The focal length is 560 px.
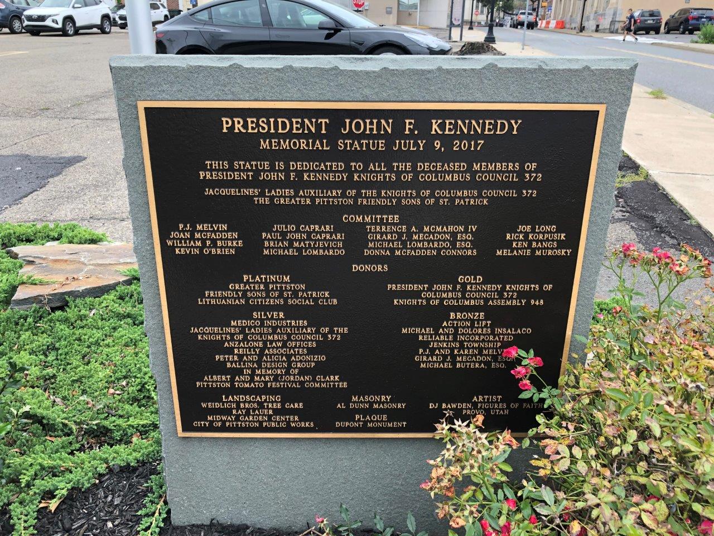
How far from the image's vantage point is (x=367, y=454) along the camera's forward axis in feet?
9.15

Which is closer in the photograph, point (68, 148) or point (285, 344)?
point (285, 344)

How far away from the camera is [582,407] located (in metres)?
2.30

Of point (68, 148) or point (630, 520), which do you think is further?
point (68, 148)

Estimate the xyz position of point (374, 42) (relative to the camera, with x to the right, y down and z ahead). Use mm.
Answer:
(305, -3904, 9797)

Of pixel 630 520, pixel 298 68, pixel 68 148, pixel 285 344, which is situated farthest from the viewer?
pixel 68 148

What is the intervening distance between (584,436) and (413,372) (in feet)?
2.55

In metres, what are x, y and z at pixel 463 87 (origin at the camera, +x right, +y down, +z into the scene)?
(0.42, -0.71, 2.23)

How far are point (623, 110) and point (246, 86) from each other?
4.94 ft

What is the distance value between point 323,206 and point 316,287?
0.37 meters

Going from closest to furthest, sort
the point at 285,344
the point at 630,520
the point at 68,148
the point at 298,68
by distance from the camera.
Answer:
the point at 630,520
the point at 298,68
the point at 285,344
the point at 68,148

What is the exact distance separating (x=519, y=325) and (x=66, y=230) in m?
4.49

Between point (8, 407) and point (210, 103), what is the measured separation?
85.4 inches

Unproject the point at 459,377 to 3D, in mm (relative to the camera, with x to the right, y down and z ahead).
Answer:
(483, 514, 2664)

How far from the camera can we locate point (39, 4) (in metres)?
27.9

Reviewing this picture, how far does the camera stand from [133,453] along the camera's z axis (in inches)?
121

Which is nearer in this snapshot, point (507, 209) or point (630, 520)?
point (630, 520)

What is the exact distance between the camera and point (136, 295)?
4473mm

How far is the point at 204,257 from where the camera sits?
244 centimetres

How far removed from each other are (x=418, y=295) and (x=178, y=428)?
131cm

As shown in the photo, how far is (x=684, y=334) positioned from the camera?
8.61 ft

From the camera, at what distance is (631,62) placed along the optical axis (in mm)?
2232

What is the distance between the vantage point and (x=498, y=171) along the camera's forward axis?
2354mm
